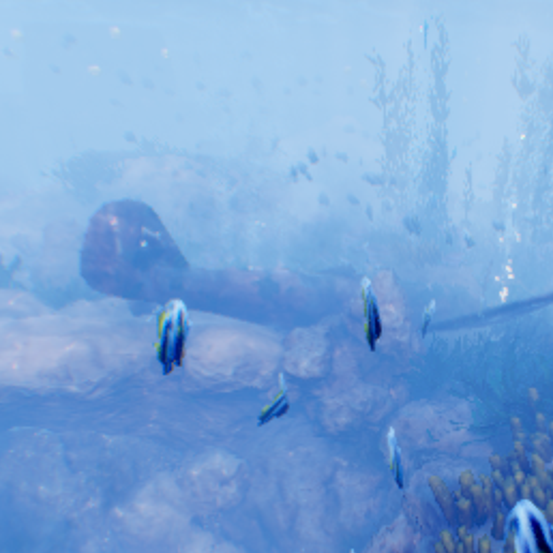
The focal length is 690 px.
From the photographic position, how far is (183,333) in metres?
5.39

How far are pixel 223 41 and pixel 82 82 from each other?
88.6 ft

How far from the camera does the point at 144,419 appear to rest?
16.3 metres

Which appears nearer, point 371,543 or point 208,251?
point 371,543

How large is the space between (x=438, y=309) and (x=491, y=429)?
7.13 meters

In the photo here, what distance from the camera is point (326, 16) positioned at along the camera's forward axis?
5650cm

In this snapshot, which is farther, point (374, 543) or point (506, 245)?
point (506, 245)

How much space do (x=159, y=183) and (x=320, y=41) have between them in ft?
155

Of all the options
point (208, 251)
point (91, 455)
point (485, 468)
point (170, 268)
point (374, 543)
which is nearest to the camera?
point (374, 543)

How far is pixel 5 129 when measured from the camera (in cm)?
5362

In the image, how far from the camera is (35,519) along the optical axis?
15494 mm

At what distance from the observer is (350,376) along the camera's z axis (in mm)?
14167

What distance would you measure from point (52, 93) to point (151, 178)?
2886cm

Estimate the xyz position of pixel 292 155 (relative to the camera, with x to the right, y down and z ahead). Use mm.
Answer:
(1641, -8066, 51689)

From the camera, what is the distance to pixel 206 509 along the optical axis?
48.9ft

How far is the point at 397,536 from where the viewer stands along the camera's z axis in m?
8.60

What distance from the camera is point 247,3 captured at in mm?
53755

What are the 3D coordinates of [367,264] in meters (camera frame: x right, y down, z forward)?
(3.21, -0.31, 23.78)

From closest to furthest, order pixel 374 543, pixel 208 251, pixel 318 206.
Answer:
pixel 374 543 → pixel 208 251 → pixel 318 206

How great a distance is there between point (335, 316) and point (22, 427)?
7.32m

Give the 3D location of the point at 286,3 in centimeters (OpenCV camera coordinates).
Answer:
(139, -1803, 5224)

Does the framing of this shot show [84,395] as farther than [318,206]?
No

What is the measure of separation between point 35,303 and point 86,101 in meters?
39.6
